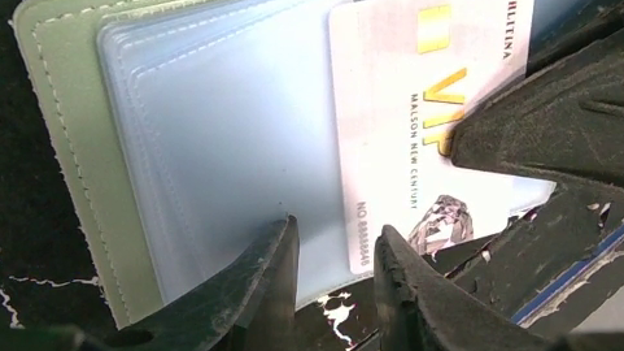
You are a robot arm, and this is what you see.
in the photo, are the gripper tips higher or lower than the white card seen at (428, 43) In the photo, the gripper tips appear lower than the white card seen at (428, 43).
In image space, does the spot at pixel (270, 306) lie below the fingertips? Yes.
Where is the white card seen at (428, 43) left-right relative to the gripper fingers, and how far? Close to 0.025 m right.
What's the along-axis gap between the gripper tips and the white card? 0.031 m along the approach axis.
